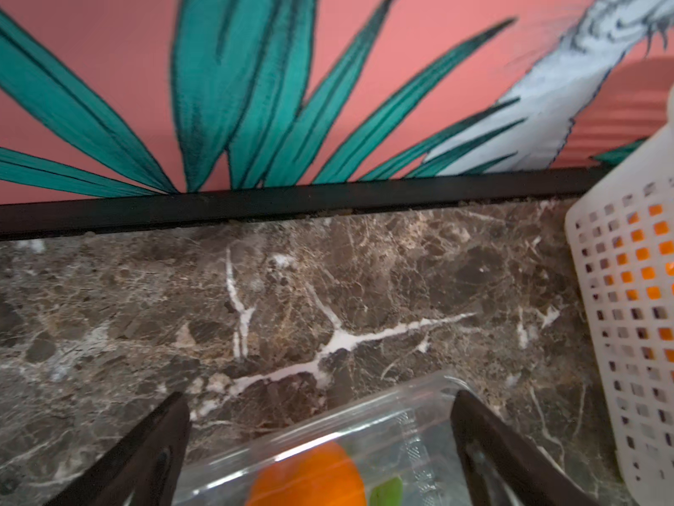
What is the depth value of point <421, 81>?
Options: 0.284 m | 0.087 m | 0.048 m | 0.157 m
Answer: 0.157 m
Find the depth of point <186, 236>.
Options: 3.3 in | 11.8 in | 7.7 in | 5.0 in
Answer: 7.7 in
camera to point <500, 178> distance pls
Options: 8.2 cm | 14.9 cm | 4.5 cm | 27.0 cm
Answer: 27.0 cm
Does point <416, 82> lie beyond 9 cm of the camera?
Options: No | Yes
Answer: Yes
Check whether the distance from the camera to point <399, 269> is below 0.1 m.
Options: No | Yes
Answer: No
